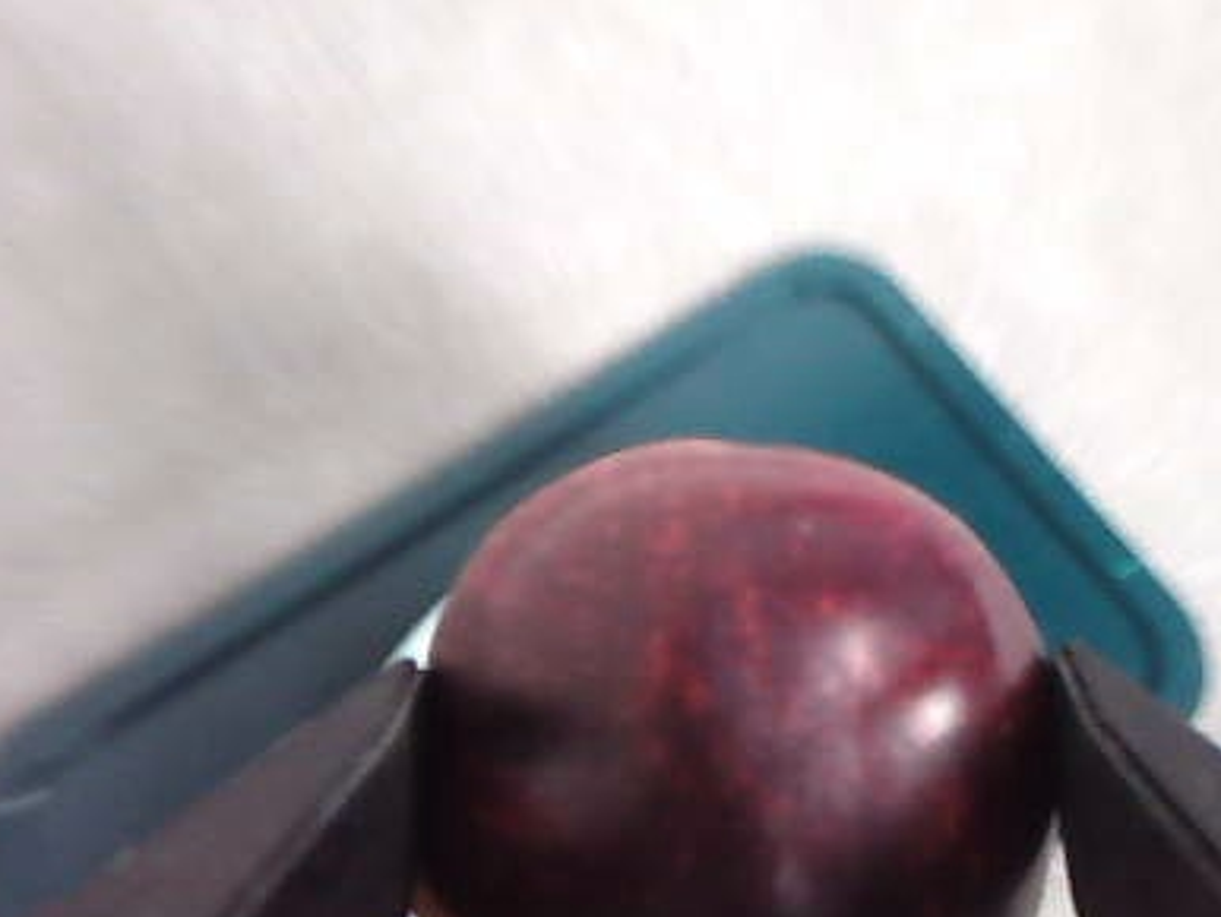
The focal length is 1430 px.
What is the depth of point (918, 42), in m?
0.452
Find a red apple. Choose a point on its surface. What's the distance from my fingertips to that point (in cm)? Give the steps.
Where the fingertips would meet: at (756, 694), depth ≈ 12.3 cm
Red apple: at (738, 766), depth ≈ 10.3 cm
Forward = object depth - fingertip depth = 10.3 - 12.3 = -2.0 cm
Right of the fingertips ≈ -0.1 cm
Down from the fingertips ≈ 0.0 cm
Straight-line distance = sqrt(forward^2 + right^2 + down^2) = sqrt((-2.0)^2 + (-0.1)^2 + 0.0^2) = 2.0 cm
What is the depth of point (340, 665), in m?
0.340
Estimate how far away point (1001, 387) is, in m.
0.399
